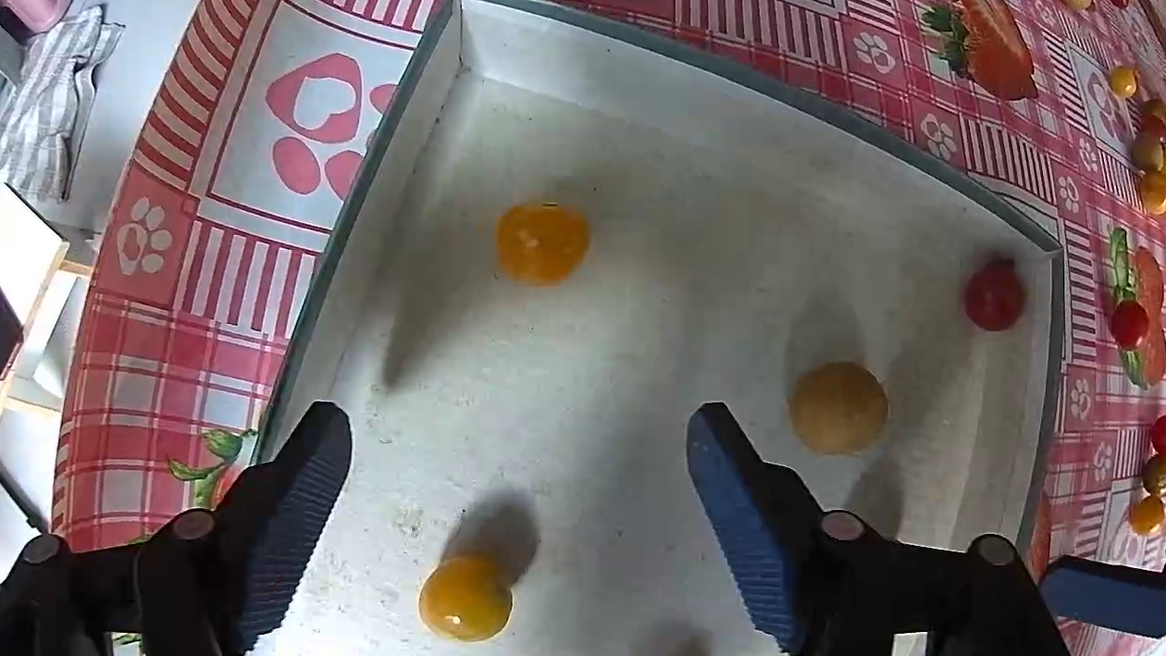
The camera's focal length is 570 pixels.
* **straight-line distance the white tray seen at x=767, y=235 to the pale fruit seen at x=838, y=402:** 54 millimeters.
* **object width the orange fruit seen at x=540, y=240:** 23 millimeters.
